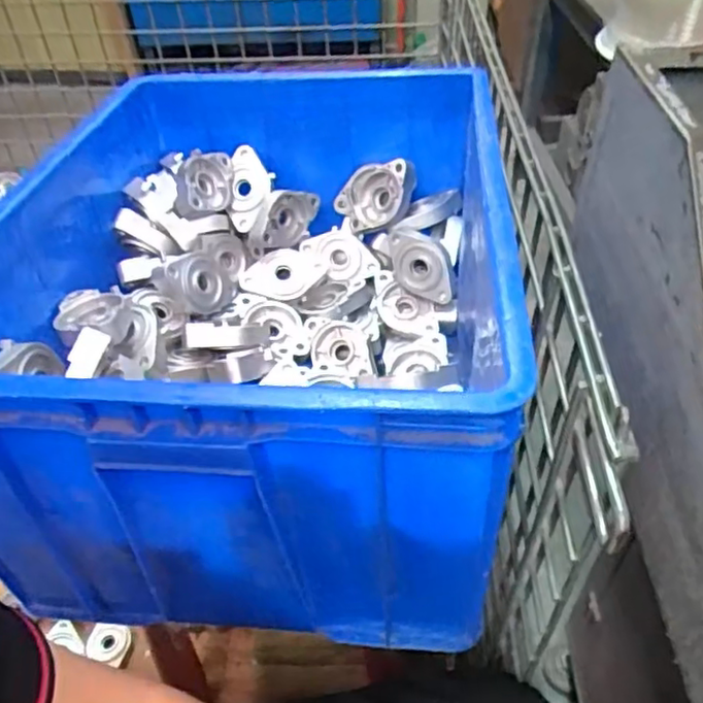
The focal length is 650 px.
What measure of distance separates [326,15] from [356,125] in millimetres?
435

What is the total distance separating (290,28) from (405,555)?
94.6cm

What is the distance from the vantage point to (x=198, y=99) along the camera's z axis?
759 mm

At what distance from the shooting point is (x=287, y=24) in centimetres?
109.4

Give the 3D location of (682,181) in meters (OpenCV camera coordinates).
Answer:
(0.205, -0.105, 0.404)

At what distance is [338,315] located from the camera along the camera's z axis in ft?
2.440

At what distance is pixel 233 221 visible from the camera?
0.768m

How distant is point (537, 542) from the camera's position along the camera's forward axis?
1.561ft

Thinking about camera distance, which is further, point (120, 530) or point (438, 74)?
point (438, 74)

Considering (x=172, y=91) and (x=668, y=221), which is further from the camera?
(x=172, y=91)

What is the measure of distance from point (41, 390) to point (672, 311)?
382 mm

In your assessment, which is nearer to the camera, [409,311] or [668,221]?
[668,221]

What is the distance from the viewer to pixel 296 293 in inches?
29.64

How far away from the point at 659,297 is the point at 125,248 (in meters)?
0.506

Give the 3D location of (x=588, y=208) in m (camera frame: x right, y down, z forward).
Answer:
(0.210, -0.127, 0.581)

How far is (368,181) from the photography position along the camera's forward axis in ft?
2.534

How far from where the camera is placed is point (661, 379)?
43.6cm

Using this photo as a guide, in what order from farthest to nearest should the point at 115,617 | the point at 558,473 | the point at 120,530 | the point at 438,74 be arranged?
the point at 438,74
the point at 115,617
the point at 120,530
the point at 558,473

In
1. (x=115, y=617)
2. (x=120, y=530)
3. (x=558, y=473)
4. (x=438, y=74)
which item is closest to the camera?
(x=558, y=473)

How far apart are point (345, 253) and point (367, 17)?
21.67 inches

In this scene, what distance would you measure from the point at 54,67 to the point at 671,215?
1107 mm

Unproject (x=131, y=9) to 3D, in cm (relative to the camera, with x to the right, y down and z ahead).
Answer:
(-36.3, -56.4, 107.3)

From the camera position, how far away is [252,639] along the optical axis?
100.2 centimetres
